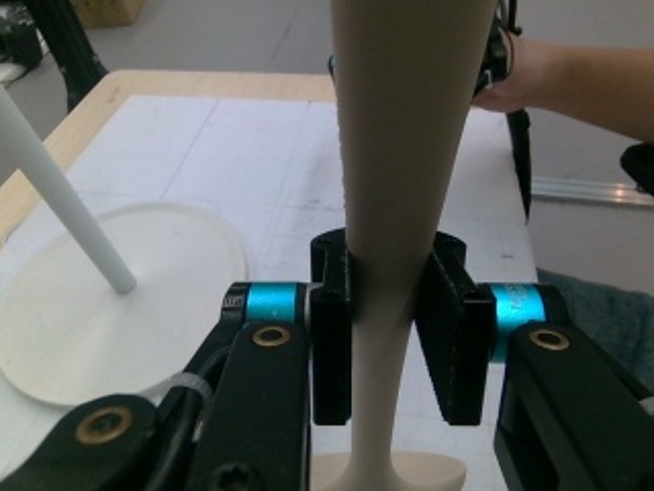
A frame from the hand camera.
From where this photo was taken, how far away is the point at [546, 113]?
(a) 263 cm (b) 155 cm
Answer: b
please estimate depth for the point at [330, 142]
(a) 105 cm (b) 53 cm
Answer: b
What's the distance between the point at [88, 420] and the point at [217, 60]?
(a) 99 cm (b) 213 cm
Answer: b
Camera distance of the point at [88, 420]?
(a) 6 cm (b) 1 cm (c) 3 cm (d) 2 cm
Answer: a
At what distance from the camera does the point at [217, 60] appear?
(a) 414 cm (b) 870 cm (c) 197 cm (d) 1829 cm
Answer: c
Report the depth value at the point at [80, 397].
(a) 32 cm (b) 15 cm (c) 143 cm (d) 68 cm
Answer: a
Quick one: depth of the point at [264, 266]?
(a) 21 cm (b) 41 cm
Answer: b
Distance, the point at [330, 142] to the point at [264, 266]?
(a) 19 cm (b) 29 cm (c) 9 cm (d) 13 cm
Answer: a
